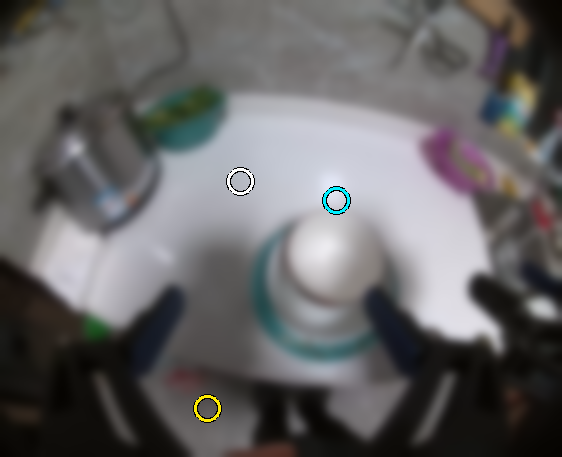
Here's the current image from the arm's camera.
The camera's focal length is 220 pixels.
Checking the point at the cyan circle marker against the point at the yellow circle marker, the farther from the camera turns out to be the point at the yellow circle marker.
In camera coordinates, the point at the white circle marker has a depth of 0.49 meters.
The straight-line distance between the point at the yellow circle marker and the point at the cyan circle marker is 1.46 meters.
